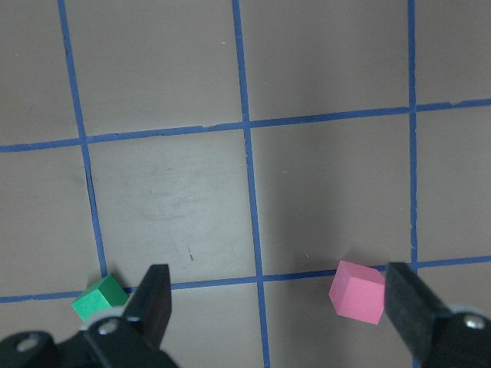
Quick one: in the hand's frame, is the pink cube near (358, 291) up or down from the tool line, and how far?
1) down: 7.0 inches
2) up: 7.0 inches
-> 1)
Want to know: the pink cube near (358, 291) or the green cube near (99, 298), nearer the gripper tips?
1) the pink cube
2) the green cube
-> 1)
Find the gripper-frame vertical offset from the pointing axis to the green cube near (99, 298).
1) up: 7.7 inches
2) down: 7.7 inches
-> 2)
